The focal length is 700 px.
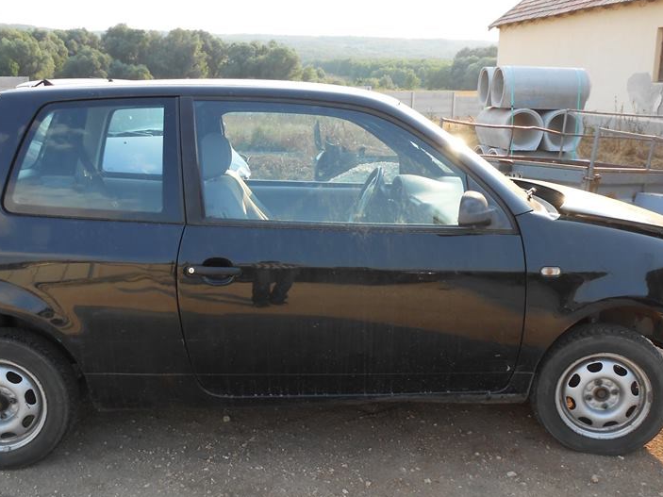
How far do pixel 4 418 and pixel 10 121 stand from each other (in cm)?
140

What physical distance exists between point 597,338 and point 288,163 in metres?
1.71

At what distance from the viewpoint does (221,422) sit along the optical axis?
3796 mm

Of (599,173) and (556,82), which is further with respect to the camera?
(556,82)

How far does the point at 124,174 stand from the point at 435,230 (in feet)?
4.81

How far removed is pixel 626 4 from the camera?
54.1 ft

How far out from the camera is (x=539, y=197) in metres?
3.88

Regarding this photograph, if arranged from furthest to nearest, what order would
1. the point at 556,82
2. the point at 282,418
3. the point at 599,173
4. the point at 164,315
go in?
the point at 556,82, the point at 599,173, the point at 282,418, the point at 164,315

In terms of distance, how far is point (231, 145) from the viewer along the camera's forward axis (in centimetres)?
333

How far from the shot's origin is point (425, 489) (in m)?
3.22

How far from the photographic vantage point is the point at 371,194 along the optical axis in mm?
3421

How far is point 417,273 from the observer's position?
3161mm

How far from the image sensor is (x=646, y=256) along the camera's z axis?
328cm

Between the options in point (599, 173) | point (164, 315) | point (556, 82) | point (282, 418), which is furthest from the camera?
point (556, 82)

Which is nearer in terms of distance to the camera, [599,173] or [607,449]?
[607,449]

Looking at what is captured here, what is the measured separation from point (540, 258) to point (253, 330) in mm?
1342

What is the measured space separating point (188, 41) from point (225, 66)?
715 cm

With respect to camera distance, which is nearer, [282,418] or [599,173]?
[282,418]

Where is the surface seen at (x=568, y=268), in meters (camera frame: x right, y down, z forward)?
(1.08, 0.09, 3.21)

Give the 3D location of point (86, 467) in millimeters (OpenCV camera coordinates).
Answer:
(-1180, 1053, 3366)

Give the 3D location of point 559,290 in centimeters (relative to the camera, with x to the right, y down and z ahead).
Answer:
(104, 19, 323)

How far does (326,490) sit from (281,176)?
4.96ft

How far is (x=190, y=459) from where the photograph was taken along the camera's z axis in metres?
3.45
